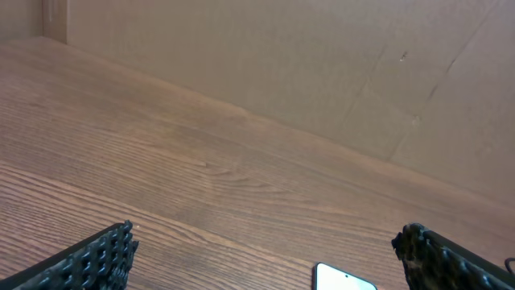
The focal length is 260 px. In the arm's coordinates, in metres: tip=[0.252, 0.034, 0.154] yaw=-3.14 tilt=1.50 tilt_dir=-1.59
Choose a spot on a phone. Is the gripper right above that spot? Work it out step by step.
Phone: at (331, 277)
Spot straight below the gripper: below the picture
Gap right in the picture ≈ 0.148 m
Gap up in the picture ≈ 0.117 m
Picture right, in the arm's axes = (cos(yaw), sin(yaw)) = (cos(-3.14), sin(-3.14)) = (-1.000, -0.002)
Picture up, in the arm's axes = (-sin(yaw), cos(yaw)) = (0.002, -1.000)
Move = gap right · picture right + gap up · picture up = 0.148 · (-1.000, -0.002) + 0.117 · (0.002, -1.000) = (-0.148, -0.117) m
Goal = tip + move = (0.252, 0.034) + (-0.148, -0.117) = (0.104, -0.083) m
Length of the move = √((-0.148)² + (-0.117)²) = 0.189 m
Lined up (within 0.02 m)? 0.189 ≥ 0.02, so no
